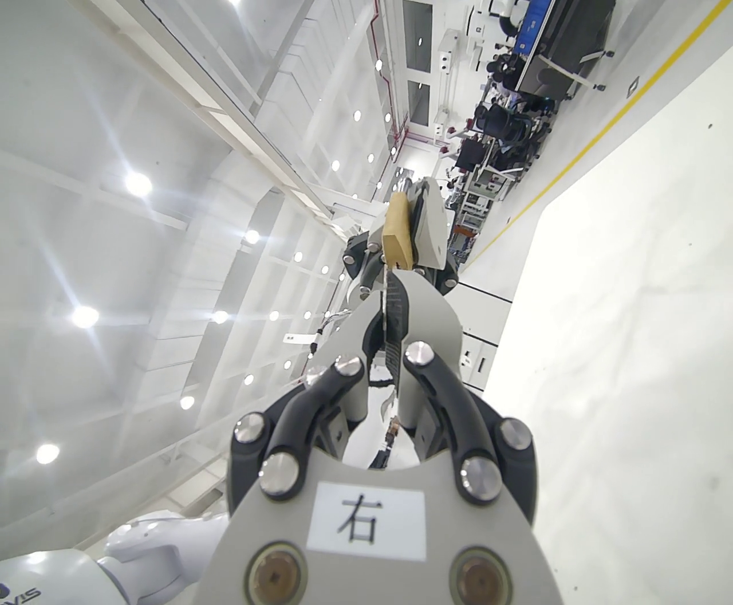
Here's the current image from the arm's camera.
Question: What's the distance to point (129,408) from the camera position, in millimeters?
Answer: Roughly 3622 mm.

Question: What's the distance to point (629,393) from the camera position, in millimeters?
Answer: Roughly 238 mm.

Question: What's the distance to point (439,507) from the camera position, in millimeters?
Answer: Roughly 62 mm.

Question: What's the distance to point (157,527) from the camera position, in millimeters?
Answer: Roughly 405 mm.

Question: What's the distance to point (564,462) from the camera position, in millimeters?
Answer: Roughly 283 mm.

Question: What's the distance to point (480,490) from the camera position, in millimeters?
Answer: Roughly 62 mm.

